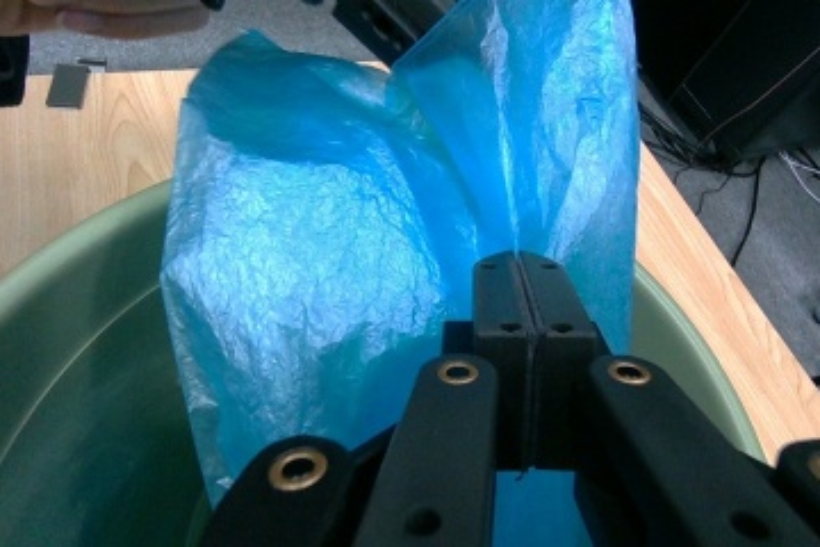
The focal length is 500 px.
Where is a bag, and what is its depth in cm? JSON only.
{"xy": [324, 229], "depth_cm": 12.4}
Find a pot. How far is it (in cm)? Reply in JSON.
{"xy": [60, 377], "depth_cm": 13.5}
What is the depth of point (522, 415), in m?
0.082
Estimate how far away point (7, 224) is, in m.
0.315
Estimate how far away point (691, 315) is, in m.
0.437
